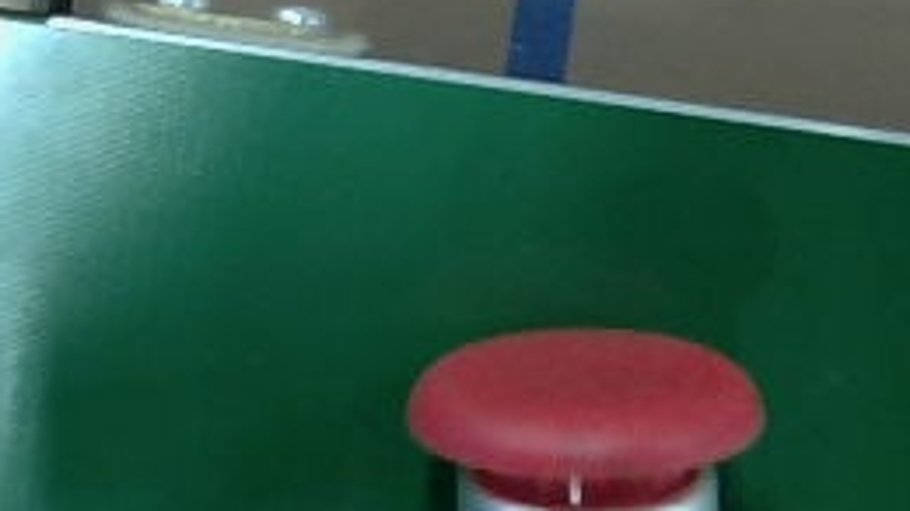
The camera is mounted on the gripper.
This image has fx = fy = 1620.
Give me the depth of the red button.
A) 19.1 cm
B) 32.2 cm
C) 11.4 cm
D) 6.8 cm
A) 19.1 cm
Report the longest visible dimension of the red button.
A) 8.3 cm
B) 4.3 cm
B) 4.3 cm
